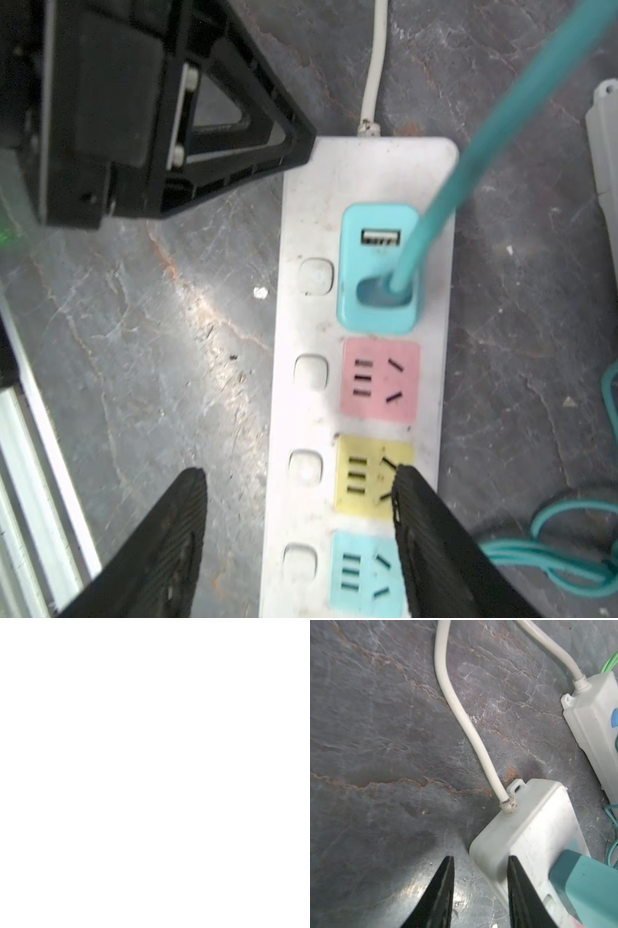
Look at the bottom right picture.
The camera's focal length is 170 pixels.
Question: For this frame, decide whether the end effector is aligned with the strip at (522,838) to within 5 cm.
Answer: Yes.

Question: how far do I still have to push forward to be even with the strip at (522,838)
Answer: 13 mm.

